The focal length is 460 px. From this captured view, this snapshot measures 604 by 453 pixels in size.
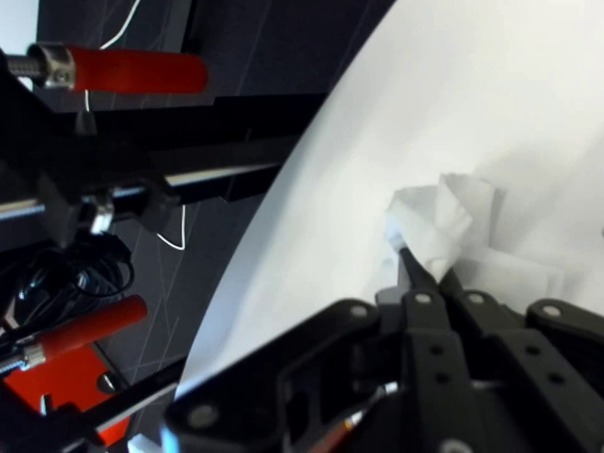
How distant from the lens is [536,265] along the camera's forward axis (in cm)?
16.2

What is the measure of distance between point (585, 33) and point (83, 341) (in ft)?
1.189

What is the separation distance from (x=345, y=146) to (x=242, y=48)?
108.8 centimetres

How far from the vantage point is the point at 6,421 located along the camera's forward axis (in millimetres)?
289

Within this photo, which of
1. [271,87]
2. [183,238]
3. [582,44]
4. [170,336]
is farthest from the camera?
[170,336]

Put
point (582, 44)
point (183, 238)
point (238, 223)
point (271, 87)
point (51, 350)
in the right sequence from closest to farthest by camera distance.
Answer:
point (582, 44), point (51, 350), point (271, 87), point (238, 223), point (183, 238)

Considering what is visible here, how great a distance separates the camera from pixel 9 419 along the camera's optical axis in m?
0.290

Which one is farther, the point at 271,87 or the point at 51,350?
the point at 271,87

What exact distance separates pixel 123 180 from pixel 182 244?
1.507 metres

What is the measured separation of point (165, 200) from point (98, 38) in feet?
5.693

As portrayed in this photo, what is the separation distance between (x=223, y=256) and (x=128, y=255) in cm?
108.6

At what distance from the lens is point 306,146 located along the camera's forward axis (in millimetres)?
216

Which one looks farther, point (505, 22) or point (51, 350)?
point (51, 350)

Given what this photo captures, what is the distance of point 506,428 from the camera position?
3.23 inches

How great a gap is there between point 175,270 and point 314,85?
926 mm

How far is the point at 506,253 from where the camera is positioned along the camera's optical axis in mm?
165

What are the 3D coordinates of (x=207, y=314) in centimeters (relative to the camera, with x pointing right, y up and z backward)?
(-5.9, -5.6, -29.7)

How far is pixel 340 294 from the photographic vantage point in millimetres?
226

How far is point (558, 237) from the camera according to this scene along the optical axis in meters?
0.158

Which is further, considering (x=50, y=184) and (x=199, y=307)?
(x=199, y=307)

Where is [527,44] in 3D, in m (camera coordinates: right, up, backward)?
(0.076, 0.061, -0.150)

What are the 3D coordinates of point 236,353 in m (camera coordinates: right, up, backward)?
(-0.040, -0.079, -0.288)

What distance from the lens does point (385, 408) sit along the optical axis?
0.292 ft
